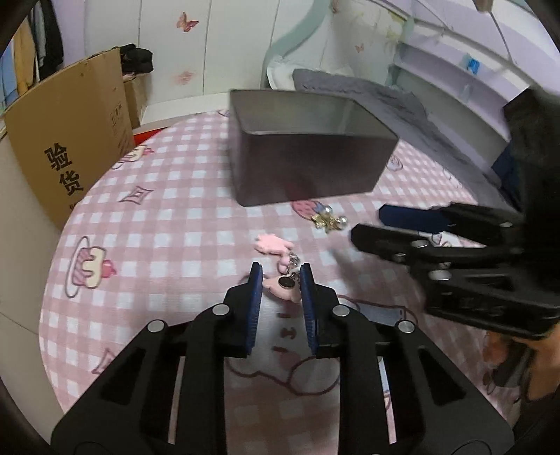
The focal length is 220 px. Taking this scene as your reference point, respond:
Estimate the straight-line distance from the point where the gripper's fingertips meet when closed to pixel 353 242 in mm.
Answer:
50

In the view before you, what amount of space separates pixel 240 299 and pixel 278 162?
96 mm

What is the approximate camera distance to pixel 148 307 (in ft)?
0.35

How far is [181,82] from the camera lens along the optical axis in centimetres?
99.2

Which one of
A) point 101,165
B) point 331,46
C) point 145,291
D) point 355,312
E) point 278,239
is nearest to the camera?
point 355,312

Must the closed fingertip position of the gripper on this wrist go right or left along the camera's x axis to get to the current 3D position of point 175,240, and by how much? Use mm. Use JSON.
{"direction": "left", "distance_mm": 76}

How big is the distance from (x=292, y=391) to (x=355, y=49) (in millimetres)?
1794

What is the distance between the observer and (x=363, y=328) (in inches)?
2.56

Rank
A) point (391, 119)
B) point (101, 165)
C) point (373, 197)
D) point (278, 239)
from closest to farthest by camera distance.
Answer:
point (278, 239) → point (373, 197) → point (101, 165) → point (391, 119)

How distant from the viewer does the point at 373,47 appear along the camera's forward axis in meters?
1.18

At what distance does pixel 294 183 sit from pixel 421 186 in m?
0.19

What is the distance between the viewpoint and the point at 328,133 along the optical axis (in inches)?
5.51

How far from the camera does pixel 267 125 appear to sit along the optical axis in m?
0.22

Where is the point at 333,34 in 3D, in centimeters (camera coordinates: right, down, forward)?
(35.2, -122.4, 105.1)

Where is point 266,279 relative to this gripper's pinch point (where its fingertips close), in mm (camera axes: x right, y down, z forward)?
(-9, 5, 0)

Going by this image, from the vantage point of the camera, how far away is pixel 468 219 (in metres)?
0.11

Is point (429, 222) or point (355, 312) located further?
point (429, 222)

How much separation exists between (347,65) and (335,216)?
5.319 ft

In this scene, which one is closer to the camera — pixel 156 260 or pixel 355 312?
pixel 355 312

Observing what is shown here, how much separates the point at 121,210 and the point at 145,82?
122.1 cm

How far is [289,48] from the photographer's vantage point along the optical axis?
41.54 inches

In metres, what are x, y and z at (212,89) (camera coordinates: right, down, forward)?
(-0.419, -0.771, 1.118)

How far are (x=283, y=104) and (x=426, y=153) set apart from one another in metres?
0.88

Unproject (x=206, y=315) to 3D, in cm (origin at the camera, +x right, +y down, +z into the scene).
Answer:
(-2.9, 3.9, 7.4)

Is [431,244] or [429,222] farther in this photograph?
[429,222]

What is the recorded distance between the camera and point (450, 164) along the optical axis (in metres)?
0.78

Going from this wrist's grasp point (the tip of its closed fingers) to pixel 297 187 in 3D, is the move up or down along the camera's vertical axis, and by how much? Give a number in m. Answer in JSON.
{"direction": "up", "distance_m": 0.057}
